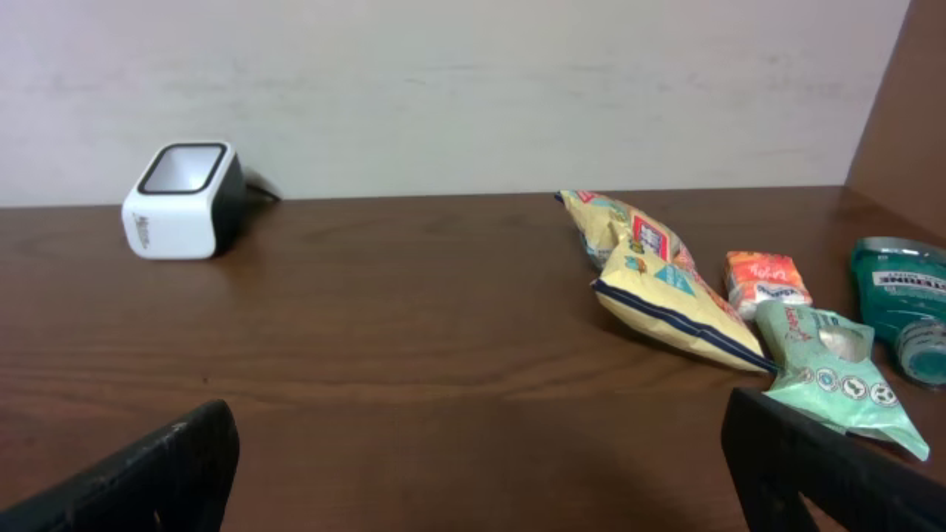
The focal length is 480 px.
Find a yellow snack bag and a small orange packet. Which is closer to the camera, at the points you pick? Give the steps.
Yellow snack bag: at (661, 284), depth ≈ 32.1 cm
Small orange packet: at (766, 278), depth ≈ 39.2 cm
Comparison: 32.1 < 39.2
Closer: yellow snack bag
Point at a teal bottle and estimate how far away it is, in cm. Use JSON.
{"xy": [903, 305], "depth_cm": 35.1}
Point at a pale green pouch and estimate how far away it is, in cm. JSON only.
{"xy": [828, 374], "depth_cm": 29.3}
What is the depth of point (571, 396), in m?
0.32
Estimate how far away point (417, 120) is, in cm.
56.3
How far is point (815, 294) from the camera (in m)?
0.42
